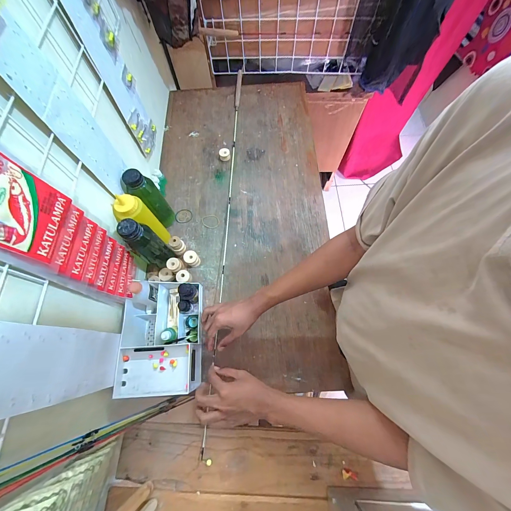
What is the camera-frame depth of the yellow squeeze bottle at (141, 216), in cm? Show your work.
Edge pixels: (112, 210), (171, 236)
Physical span across the line of sight ≈ 15.2 cm
Span in pixels = √((171 − 112)² + (236 − 210)²) = 64 px
Focal length ≈ 240 px
Depth = focal length × physical span / span in pixels = 240 × 15.2 / 64 = 57.0 cm
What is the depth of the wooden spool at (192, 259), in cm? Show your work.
Edge pixels: (182, 258), (200, 258)
Physical span across the line of sight ≈ 4.6 cm
Span in pixels = 200 − 182 = 18 px
Depth = focal length × physical span / span in pixels = 240 × 4.6 / 18 = 61.3 cm
